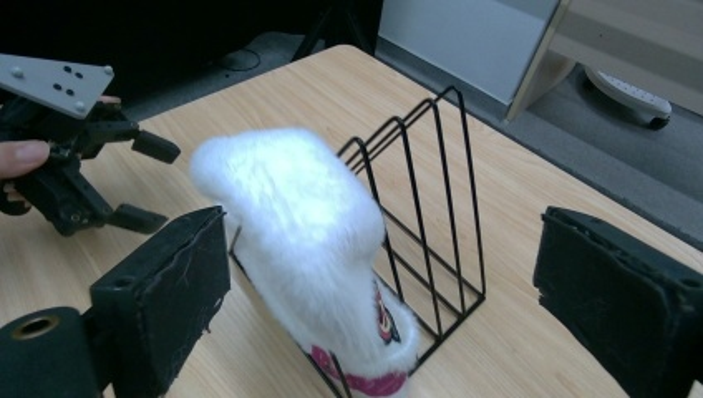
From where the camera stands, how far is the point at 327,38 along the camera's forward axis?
1.52 meters

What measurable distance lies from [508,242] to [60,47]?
1.39m

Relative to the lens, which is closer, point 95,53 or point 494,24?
point 95,53

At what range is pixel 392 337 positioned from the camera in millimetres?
227

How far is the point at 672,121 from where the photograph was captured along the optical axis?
155.8 cm

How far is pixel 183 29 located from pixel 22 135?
1.32m

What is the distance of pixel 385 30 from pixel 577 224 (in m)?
1.79

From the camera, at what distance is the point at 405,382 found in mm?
287

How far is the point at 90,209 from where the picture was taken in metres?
0.27

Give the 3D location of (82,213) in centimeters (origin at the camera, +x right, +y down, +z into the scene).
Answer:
(-20.2, 1.1, 26.9)

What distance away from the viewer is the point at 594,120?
1531mm

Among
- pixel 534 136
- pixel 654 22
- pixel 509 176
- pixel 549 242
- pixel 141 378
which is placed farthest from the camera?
pixel 534 136

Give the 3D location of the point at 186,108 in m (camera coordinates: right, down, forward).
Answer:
(-0.225, -0.123, 0.492)

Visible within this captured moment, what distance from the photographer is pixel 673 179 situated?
132.0 centimetres

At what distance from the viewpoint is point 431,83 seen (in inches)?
64.10

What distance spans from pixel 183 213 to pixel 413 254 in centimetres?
24.6

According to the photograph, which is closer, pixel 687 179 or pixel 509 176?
pixel 509 176
